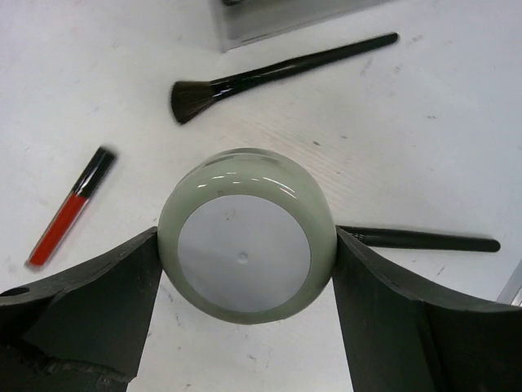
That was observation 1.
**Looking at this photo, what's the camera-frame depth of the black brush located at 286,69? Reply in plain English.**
That's 23.6 cm.

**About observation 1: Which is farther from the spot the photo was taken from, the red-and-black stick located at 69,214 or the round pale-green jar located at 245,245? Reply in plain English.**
the red-and-black stick

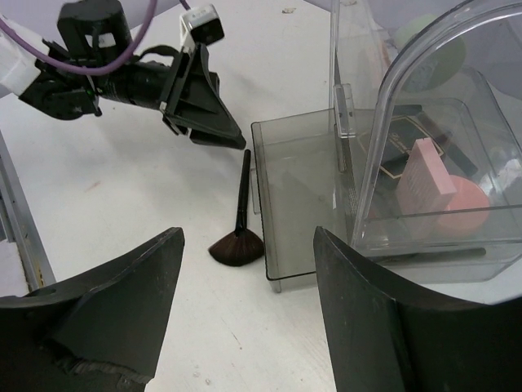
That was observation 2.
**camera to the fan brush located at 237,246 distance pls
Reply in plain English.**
Approximately 41.6 cm.

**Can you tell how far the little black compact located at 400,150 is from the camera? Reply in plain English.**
That's 30.6 cm.

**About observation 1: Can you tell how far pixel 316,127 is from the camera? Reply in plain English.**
About 24.4 cm.

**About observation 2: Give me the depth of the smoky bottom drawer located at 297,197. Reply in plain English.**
Around 44.8 cm.

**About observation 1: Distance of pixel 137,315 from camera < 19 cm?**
Yes

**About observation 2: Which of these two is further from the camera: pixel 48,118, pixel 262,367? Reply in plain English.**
Pixel 48,118 is more distant.

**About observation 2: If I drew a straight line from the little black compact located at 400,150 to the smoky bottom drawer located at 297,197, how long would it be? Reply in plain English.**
Just about 17.0 cm.

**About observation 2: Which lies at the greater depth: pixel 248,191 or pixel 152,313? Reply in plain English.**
Pixel 248,191 is deeper.

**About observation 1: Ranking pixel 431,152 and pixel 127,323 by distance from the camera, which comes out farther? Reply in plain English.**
Pixel 431,152, it's more distant.

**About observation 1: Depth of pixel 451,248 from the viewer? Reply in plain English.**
Roughly 24.7 cm from the viewpoint.

